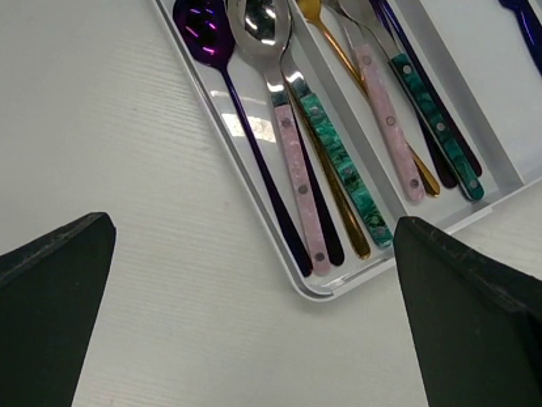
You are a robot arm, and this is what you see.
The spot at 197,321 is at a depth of 34 centimetres.
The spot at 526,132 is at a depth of 37 centimetres.
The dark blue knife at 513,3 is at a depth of 37 centimetres.
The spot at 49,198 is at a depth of 35 centimetres.
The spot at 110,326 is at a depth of 34 centimetres.
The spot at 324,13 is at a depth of 36 centimetres.
